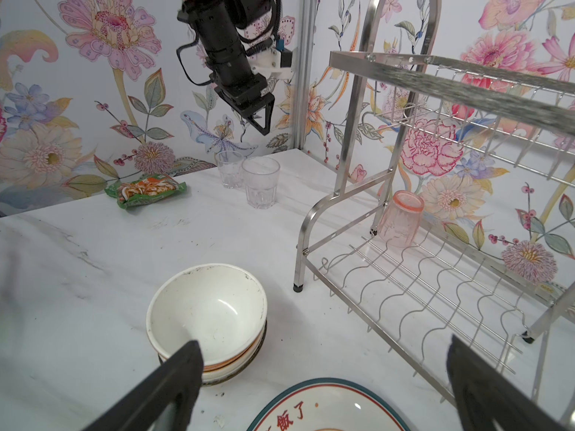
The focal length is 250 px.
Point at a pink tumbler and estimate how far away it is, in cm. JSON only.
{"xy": [399, 218], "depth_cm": 44.1}
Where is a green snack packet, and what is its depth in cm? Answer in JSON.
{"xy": [145, 190], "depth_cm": 52.5}
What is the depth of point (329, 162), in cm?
85.6
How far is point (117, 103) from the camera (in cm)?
54.2
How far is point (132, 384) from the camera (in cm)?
28.9
